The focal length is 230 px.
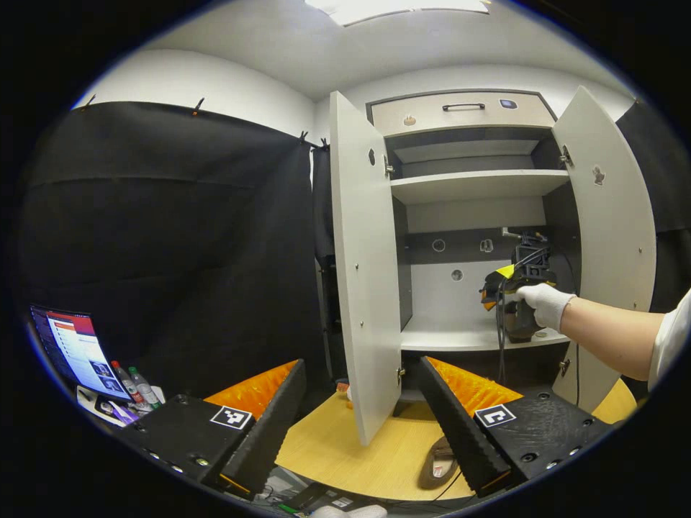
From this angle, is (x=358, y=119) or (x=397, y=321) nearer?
(x=358, y=119)

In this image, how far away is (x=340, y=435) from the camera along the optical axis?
19.48 inches

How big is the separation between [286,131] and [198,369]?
1.79 m

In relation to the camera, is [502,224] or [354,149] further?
[502,224]

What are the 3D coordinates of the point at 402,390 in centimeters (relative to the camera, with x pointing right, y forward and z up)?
(15.9, 56.4, -44.2)

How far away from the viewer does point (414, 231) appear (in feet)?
2.61

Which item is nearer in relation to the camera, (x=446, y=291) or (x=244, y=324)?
(x=446, y=291)

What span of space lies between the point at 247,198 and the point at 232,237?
203 mm

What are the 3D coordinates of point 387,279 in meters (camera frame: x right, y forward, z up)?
(0.085, 0.459, -0.047)

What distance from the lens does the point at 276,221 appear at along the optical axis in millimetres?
1051

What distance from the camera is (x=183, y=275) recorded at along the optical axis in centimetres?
72.1

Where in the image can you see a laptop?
(75, 350)

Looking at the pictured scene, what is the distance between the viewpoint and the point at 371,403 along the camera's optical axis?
0.34 meters

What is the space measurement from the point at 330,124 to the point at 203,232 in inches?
28.47

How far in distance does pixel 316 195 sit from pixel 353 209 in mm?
982

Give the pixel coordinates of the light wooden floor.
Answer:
(341, 446)

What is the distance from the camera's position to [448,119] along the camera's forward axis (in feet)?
1.52

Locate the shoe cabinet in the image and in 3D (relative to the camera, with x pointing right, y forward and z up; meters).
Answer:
[479,186], at (0.366, 0.535, 0.233)

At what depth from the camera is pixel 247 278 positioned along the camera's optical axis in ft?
3.06

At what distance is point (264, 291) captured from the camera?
99.0cm
